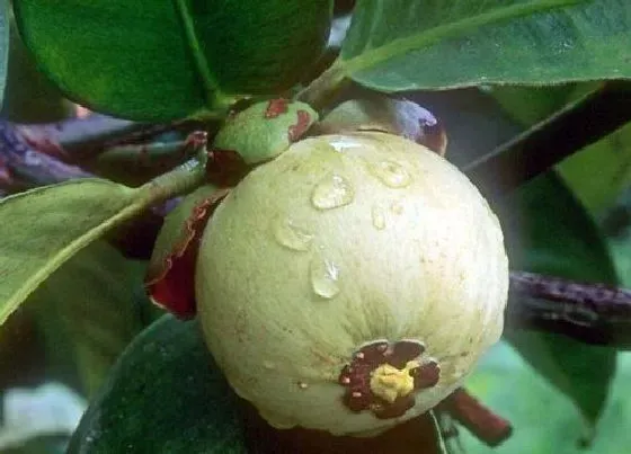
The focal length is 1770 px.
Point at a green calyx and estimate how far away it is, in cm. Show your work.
Location: (265, 128)
Edge pixels: (213, 147), (316, 112)
Span in pixels = √((316 − 213)² + (147 − 112)²) = 109 px
Real span ≈ 1.8 cm
Depth = focal length × real span ÷ span in pixels = 1770 × 1.8 ÷ 109 = 29.2 cm
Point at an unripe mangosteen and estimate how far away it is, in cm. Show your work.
Location: (350, 283)
Edge pixels: (213, 353), (490, 211)
Span in pixels = √((490 − 213)² + (353 − 211)²) = 311 px
Real span ≈ 4.9 cm
Depth = focal length × real span ÷ span in pixels = 1770 × 4.9 ÷ 311 = 27.9 cm
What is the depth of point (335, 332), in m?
0.277
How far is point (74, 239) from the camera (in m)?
0.299
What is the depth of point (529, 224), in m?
0.436
